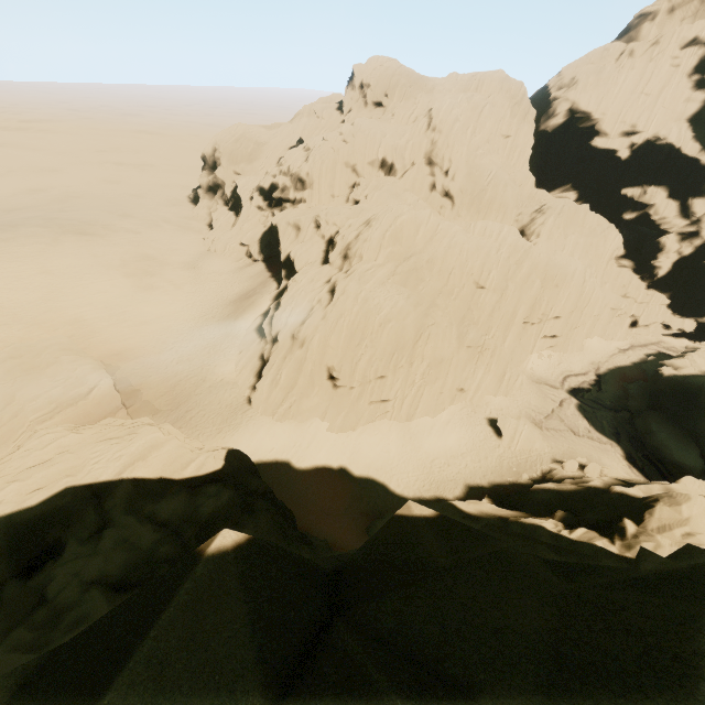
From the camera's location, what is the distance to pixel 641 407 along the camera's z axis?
3750 cm

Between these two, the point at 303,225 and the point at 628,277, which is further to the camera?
the point at 628,277

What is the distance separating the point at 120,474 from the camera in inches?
579

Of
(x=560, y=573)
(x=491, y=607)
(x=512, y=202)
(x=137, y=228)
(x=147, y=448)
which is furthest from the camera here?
(x=137, y=228)

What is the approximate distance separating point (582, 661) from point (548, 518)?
25.6 m

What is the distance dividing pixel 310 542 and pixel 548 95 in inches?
2764

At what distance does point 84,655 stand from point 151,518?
15.8 m

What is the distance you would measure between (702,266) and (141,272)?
71.6 m

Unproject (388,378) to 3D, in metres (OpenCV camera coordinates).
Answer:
(3.11, 2.25, 30.64)

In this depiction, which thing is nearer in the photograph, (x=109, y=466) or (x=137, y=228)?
(x=109, y=466)

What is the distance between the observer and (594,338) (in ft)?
156

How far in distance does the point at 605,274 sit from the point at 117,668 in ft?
205

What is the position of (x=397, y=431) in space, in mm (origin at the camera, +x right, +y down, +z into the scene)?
(4169, 7359, 32938)

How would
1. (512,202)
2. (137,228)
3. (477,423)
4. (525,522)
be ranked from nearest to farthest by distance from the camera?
(525,522) → (477,423) → (512,202) → (137,228)

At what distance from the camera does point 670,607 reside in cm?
115

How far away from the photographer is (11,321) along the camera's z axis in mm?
32688

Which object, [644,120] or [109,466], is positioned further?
[644,120]

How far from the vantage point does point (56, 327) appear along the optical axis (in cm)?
3378

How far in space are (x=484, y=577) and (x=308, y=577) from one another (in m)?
0.80

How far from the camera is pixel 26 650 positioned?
9.72 m

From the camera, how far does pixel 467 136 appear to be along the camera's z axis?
48906 mm

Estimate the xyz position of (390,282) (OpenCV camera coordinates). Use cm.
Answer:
(356, -655, 3300)

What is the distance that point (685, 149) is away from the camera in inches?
1759
